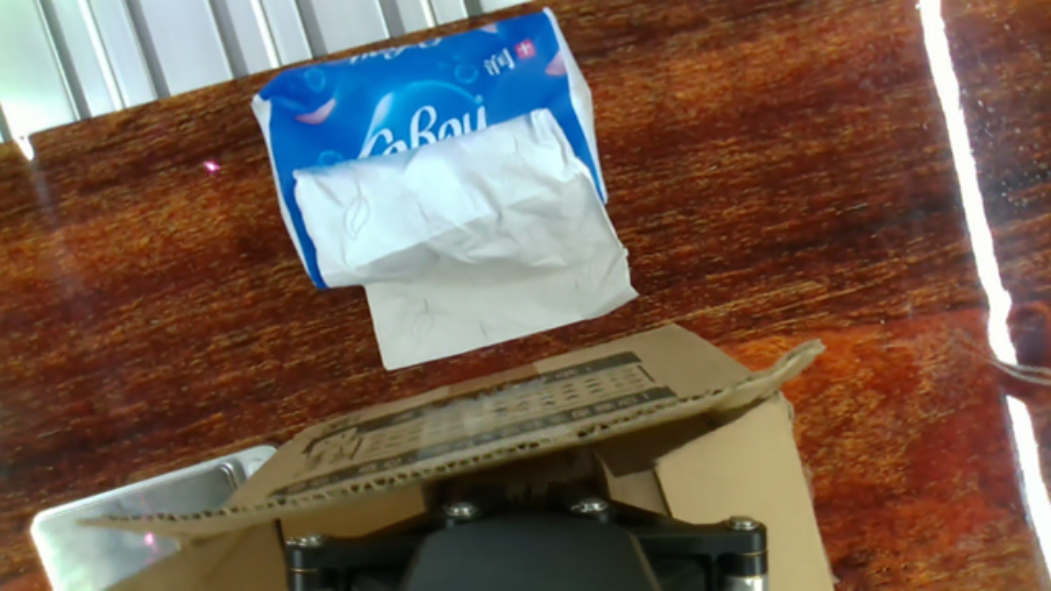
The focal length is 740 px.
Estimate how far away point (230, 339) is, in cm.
38.4
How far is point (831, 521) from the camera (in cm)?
41.5
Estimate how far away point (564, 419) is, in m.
0.277
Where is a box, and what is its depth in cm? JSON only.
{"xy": [641, 409], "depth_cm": 20.1}
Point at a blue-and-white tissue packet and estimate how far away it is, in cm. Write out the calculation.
Pixel: (429, 137)
Endpoints: (289, 231), (597, 159)
Size in pixels = sqrt((597 - 289)^2 + (231 - 159)^2) = 316 px
Real size ≈ 14.5 cm
Distance = focal length * real size / size in pixels = 740 * 14.5 / 316 = 34.0 cm
